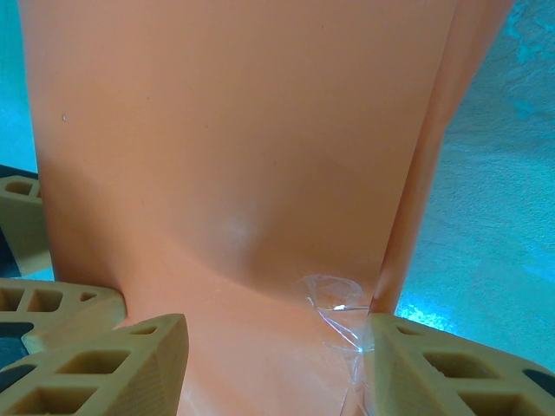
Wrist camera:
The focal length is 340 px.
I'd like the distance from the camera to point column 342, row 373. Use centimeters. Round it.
Point column 342, row 373 sits about 10 cm away.
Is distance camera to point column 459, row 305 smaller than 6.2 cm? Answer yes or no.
no
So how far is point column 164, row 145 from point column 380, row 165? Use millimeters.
My estimate is 72 mm.
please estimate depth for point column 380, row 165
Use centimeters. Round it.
Depth: 8 cm.
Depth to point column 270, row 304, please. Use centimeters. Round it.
11 cm.
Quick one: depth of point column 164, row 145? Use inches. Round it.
It's about 5 in away.
